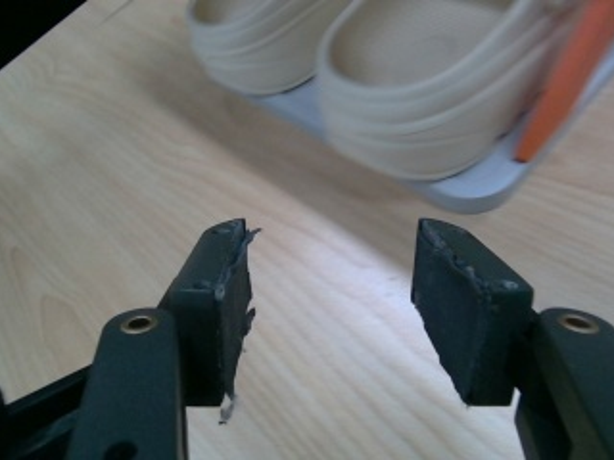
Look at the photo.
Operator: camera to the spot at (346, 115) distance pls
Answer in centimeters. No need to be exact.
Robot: about 18 cm
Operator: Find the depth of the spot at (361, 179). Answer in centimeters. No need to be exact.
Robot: about 22 cm
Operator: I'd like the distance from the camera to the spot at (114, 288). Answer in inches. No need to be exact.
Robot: about 9 in
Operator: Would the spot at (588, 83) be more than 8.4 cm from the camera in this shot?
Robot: yes
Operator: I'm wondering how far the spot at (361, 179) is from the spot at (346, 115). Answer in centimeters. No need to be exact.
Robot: about 5 cm
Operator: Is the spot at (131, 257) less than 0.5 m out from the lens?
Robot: yes
